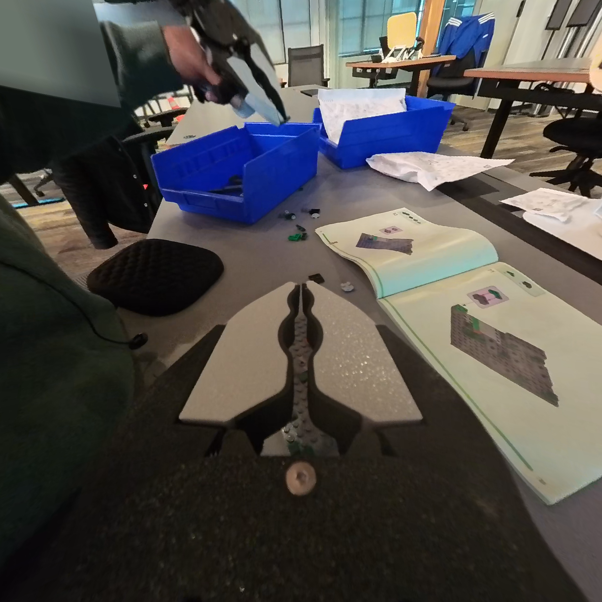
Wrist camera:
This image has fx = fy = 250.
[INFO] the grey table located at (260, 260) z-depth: 373 mm
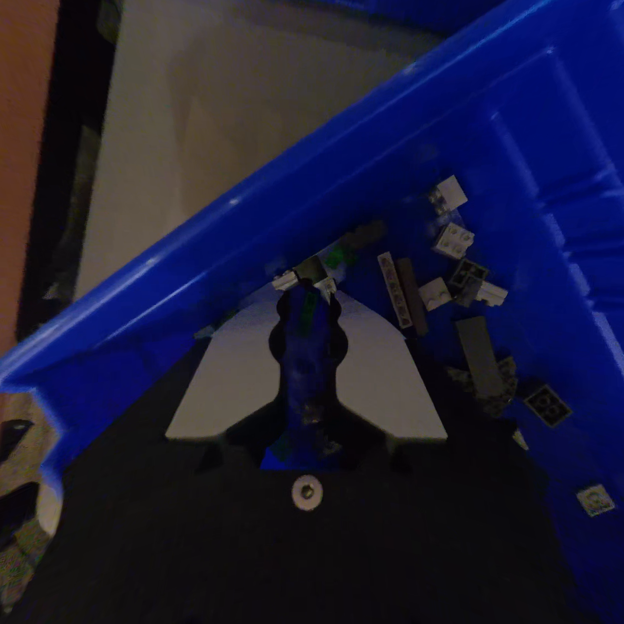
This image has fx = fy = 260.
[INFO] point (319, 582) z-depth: 39 mm
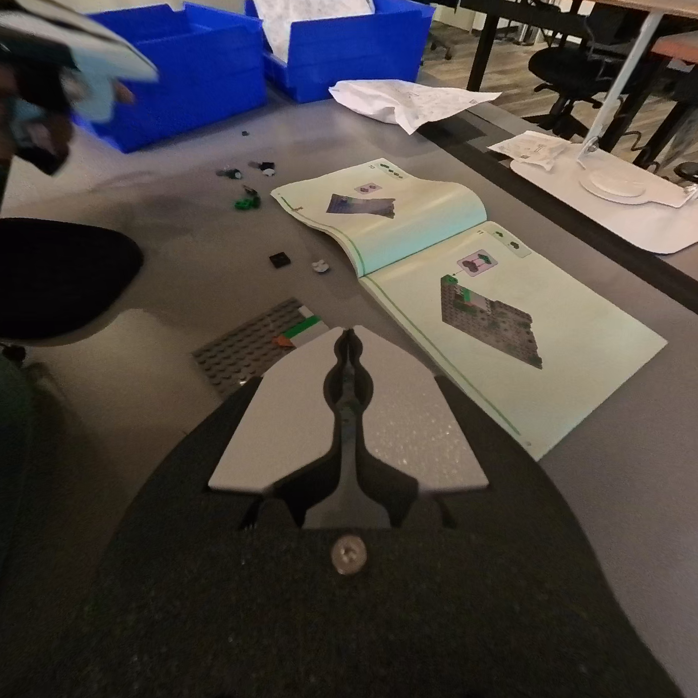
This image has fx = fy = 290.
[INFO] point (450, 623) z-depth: 42 mm
